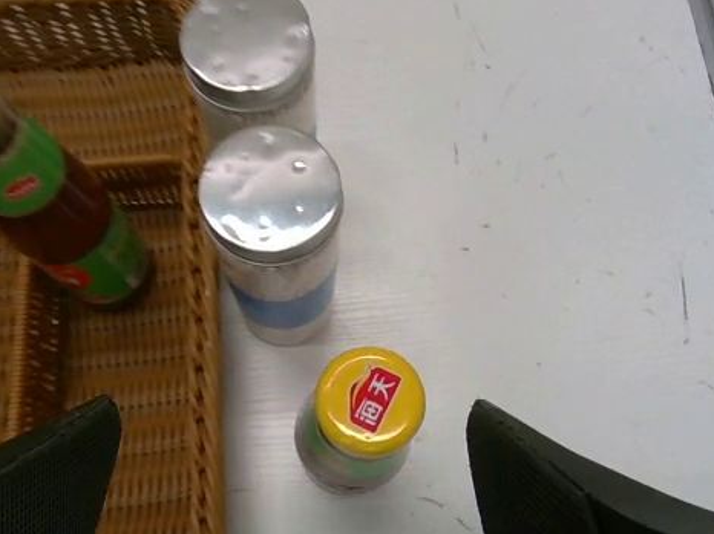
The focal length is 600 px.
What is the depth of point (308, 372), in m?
0.37
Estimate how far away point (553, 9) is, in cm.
43.4
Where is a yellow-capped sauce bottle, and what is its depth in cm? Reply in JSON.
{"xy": [51, 207], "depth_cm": 25.7}
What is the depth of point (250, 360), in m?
0.37
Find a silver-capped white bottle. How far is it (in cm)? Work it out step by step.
Position in the image: (245, 35)
Edge pixels: (185, 66), (314, 54)
Size in pixels = √((314 - 185)² + (66 - 54)²) = 130 px
True size ≈ 5.5 cm
Depth = focal length × true size / size in pixels = 600 × 5.5 / 130 = 25.4 cm
